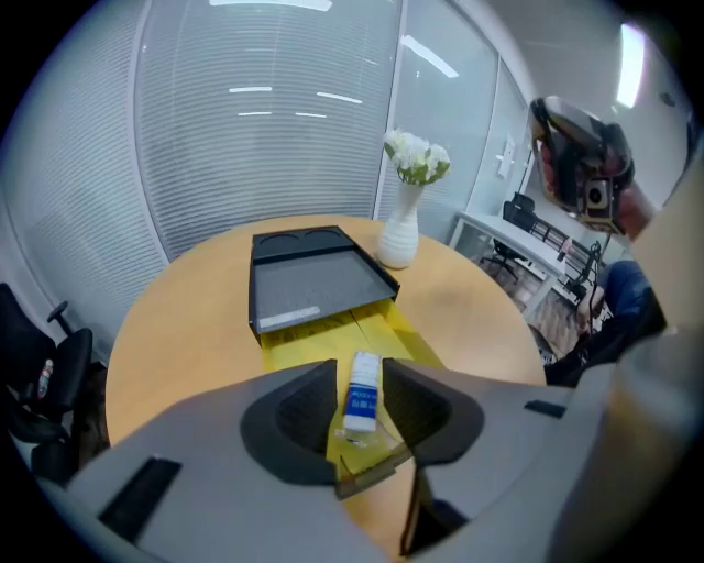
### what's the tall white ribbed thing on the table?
A vase with white flowers

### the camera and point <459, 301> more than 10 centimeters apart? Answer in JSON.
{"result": true}

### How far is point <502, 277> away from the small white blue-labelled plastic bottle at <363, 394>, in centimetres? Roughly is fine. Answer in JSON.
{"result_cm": 317}

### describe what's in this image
A wrist-camera view of a gripper with a small white and blue bottle between its jaws, over a black organizer with an open yellow drawer on a round wooden table in an office.

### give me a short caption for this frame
Gripper at a small white bottle over an open drawer

